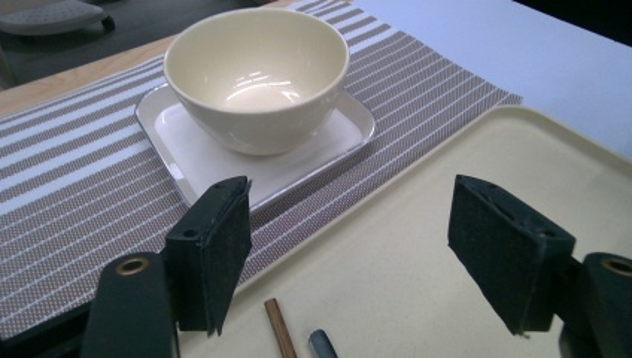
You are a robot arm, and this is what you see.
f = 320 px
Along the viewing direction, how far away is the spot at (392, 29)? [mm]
approx. 366 millimetres
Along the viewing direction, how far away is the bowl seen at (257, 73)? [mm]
approx. 266 millimetres
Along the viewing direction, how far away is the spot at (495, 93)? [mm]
approx. 299 millimetres
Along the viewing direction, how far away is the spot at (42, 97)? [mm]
approx. 320 millimetres
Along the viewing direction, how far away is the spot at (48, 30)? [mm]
approx. 1404 millimetres
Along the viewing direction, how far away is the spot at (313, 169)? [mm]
approx. 236 millimetres
